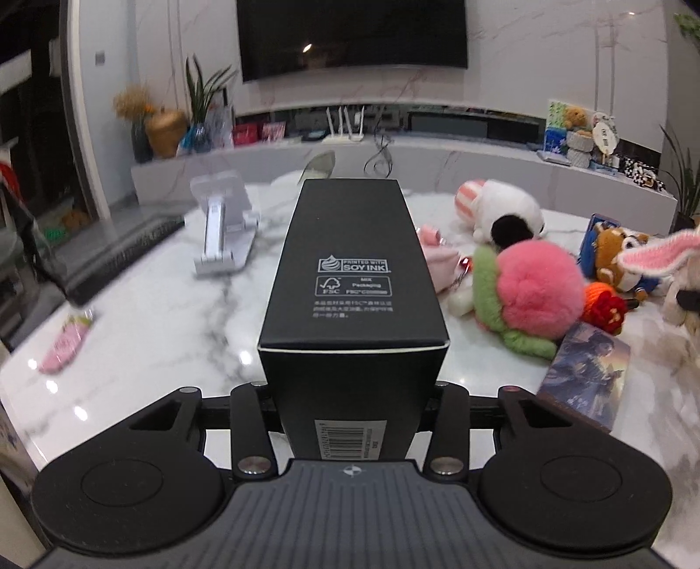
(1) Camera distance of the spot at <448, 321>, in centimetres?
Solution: 25.8 centimetres
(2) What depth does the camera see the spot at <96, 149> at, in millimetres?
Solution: 1698 millimetres
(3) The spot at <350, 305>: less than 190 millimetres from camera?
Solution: yes
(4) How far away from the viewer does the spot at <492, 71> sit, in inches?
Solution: 47.9 inches
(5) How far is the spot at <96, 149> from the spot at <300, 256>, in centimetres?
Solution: 270.6 centimetres
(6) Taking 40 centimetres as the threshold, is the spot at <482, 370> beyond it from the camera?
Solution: no
